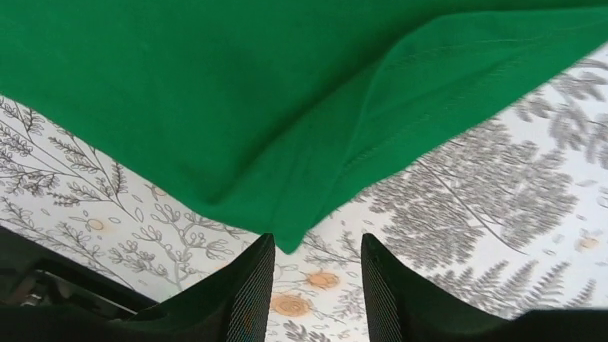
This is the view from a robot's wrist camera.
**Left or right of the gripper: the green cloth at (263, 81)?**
left

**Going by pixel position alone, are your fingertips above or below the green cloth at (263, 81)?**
below

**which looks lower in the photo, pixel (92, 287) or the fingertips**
pixel (92, 287)

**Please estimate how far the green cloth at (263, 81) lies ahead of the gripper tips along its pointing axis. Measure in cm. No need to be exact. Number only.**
6

